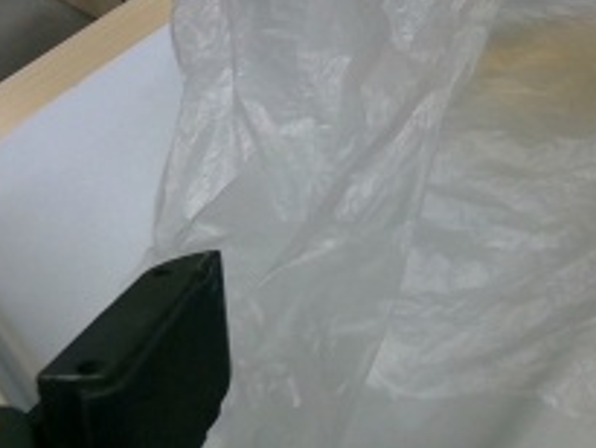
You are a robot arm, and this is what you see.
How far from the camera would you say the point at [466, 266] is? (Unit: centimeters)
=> 25.0 centimeters
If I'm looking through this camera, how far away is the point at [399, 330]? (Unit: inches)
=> 9.5 inches
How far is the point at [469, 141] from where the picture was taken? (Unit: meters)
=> 0.293 meters
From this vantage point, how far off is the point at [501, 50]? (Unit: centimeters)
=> 32.9 centimeters
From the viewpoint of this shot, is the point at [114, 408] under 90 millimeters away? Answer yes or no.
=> Yes
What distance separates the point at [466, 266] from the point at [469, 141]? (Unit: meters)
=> 0.072 meters
